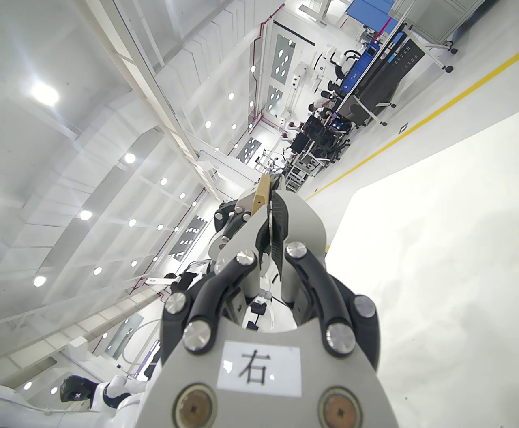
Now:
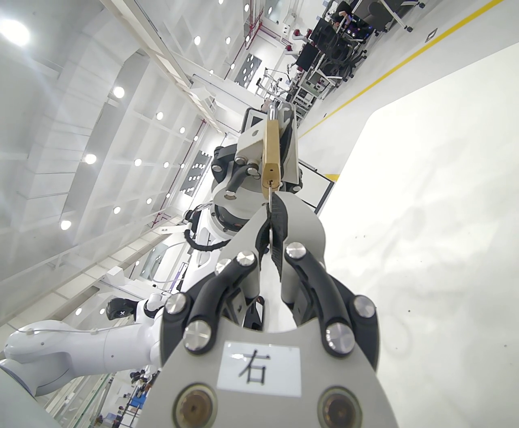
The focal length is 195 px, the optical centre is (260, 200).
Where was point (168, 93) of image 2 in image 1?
[176, 163]
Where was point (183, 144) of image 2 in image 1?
[181, 208]
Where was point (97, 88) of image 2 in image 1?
[111, 153]
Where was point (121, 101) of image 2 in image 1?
[130, 166]
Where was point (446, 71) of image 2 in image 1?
[419, 157]
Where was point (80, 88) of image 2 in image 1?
[95, 150]
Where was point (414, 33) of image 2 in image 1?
[388, 127]
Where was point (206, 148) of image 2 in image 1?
[202, 213]
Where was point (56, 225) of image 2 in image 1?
[29, 280]
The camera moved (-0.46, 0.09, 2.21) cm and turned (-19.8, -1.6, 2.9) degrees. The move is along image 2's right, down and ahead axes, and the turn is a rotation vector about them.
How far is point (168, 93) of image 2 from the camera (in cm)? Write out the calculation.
Match in image 1: (176, 163)
Lens distortion: small
Without the rotation = (176, 163) rotated by (19.8, 1.6, -2.9) degrees = (168, 91)
Disparity in y = 91 − 93 = -2 px, too small to triangulate
Estimated depth ≈ 458.3 cm
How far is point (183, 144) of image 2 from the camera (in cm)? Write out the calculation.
Match in image 1: (181, 208)
Lens distortion: small
Without the rotation = (181, 208) rotated by (19.8, 1.6, -2.9) degrees = (183, 143)
Disparity in y = 143 − 144 = -1 px, too small to triangulate
Estimated depth ≈ 628.1 cm
